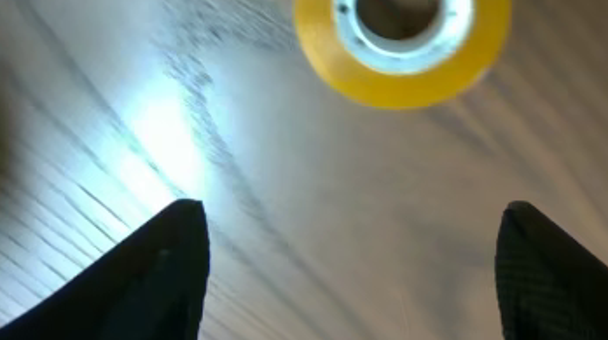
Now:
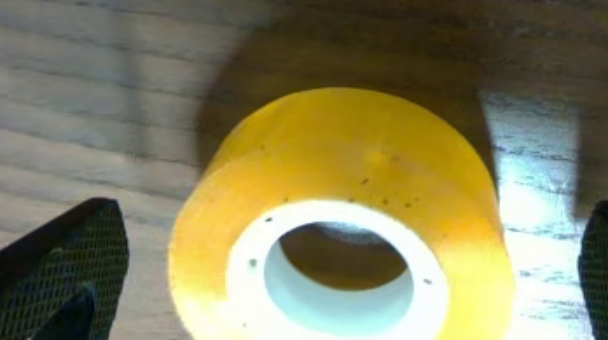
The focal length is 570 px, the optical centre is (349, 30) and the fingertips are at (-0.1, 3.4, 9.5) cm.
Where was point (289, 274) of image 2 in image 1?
[362, 28]
